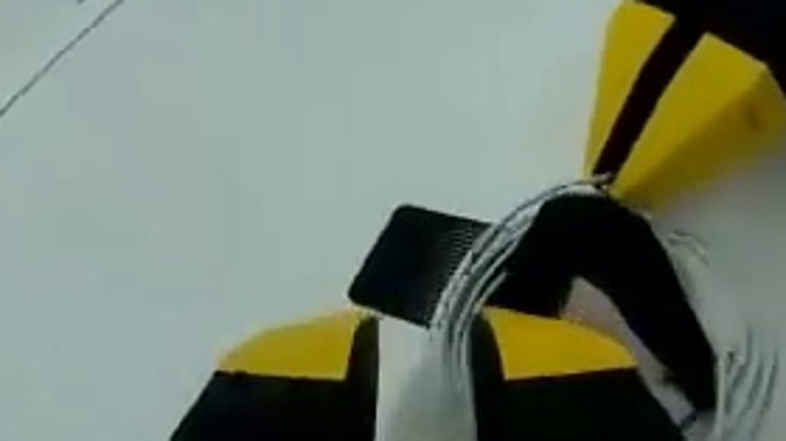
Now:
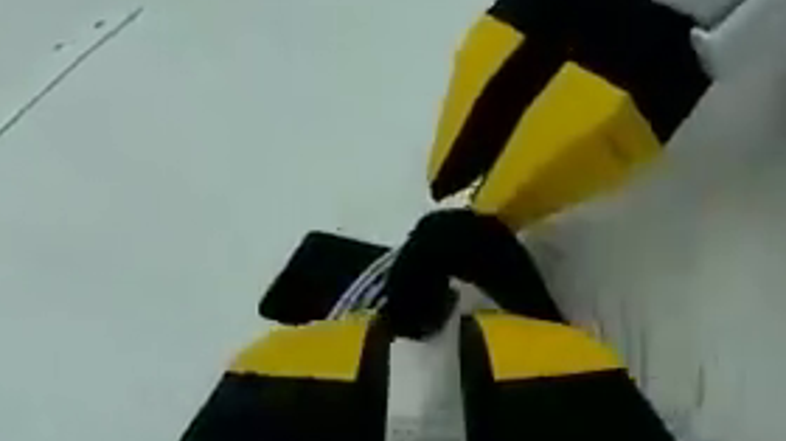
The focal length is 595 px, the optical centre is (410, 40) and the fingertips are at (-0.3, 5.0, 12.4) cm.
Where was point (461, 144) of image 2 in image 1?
[620, 121]
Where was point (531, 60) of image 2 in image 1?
[676, 39]
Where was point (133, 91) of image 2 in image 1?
[163, 49]
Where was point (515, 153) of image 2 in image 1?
[656, 128]
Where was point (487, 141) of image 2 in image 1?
[635, 118]
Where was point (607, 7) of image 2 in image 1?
out of view
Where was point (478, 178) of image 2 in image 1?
[626, 154]
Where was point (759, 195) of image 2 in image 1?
out of view
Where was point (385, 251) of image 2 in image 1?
[487, 227]
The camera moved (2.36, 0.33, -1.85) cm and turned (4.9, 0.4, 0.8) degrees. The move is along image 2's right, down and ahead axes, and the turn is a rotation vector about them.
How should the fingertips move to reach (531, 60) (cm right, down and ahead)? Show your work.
Same point in image 1: (676, 39)
Lens distortion: too large to triangulate
Depth ≈ 15.2 cm
Right of the camera = (x - centre x) * depth / focal length = (531 - 410) * 15.2 / 595 = 3.1 cm
Down from the camera = (y - centre y) * depth / focal length = (60 - 40) * 15.2 / 595 = 0.5 cm
Offset = (right, down, depth) - fingertips = (3.1, 0.5, 15.2) - (-0.3, 5.0, 12.4) = (3.4, -4.5, 2.8) cm
Between the fingers? no
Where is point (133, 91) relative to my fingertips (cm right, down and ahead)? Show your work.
Same point in image 1: (163, 49)
Lens distortion: too large to triangulate
Depth ≈ 29.4 cm
Right of the camera ≈ -14.9 cm
Down from the camera ≈ 2.7 cm
Offset = (right, down, depth) - fingertips = (-14.9, 2.7, 29.4) - (-0.3, 5.0, 12.4) = (-14.6, -2.3, 17.0) cm
Between the fingers? no
